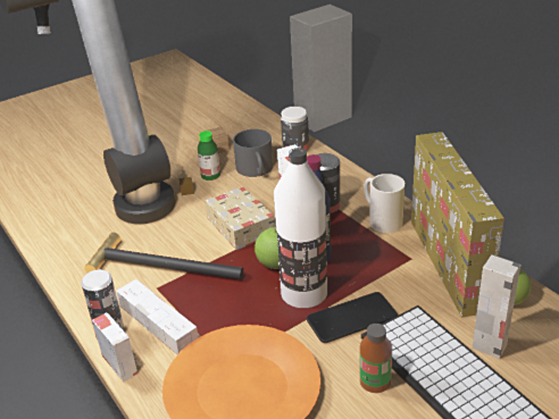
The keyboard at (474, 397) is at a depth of 1.2 metres.
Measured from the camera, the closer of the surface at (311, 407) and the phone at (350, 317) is the surface at (311, 407).
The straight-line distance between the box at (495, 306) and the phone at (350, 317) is 0.3 metres.
